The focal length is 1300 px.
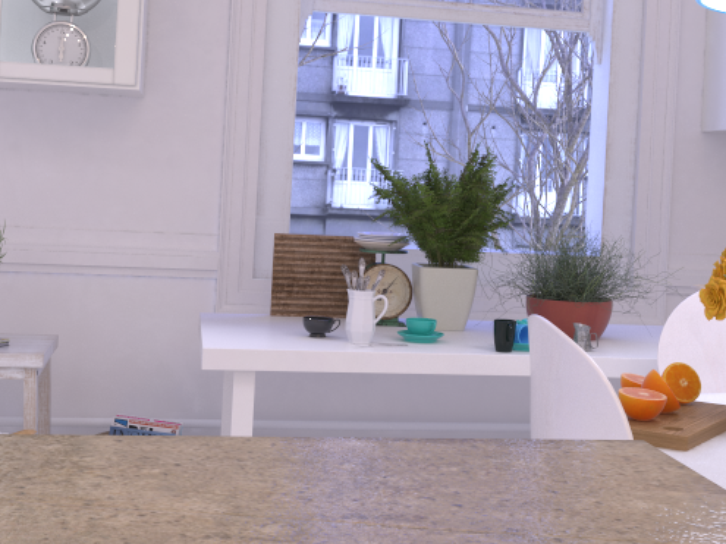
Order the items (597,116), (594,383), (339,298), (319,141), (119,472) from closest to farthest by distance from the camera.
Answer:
(119,472)
(594,383)
(339,298)
(597,116)
(319,141)

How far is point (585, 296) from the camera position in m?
3.48

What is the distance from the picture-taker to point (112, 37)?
356 cm

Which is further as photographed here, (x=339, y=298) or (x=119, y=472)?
(x=339, y=298)

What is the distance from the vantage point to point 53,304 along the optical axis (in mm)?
3988

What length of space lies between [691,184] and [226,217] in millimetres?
1518

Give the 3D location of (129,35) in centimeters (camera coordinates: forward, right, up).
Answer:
(356, -63, 64)

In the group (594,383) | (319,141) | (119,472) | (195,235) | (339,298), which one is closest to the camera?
(119,472)

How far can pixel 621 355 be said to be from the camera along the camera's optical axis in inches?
127

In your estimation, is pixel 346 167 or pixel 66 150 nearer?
pixel 66 150

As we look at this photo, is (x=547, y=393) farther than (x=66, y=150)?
No

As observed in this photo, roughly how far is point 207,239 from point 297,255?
0.40 metres

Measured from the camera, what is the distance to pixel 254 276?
410cm

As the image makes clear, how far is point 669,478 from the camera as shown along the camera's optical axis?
34.4 inches

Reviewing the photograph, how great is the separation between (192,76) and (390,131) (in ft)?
11.6

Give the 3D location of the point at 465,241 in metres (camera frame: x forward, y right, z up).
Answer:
(3.48, 0.28, 0.08)

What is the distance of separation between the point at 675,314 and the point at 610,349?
1.10 ft

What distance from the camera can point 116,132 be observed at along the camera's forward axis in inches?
156

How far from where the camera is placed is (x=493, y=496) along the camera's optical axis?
0.81 m

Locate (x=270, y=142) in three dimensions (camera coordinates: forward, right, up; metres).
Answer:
(4.07, -0.29, 0.40)

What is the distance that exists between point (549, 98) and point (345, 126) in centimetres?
122

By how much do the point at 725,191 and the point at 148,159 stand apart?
1.87 metres

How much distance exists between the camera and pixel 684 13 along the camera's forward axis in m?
4.18
